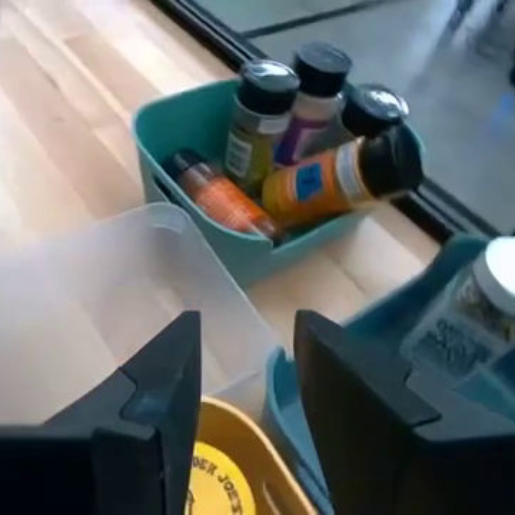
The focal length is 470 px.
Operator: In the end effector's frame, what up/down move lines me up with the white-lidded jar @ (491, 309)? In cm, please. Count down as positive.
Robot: 6.2
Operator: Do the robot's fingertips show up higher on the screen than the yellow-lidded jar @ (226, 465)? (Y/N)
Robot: Y
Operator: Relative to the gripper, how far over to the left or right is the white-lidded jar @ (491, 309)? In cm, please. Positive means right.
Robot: 14.8
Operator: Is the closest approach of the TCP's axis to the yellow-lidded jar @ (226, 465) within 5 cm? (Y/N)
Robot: N
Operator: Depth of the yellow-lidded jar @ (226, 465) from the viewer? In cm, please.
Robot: 17.0
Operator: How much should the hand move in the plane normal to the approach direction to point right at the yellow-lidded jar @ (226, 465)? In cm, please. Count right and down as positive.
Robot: [-0.2, 7.6]
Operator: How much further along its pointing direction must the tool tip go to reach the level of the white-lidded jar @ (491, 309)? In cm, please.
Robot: 13.3
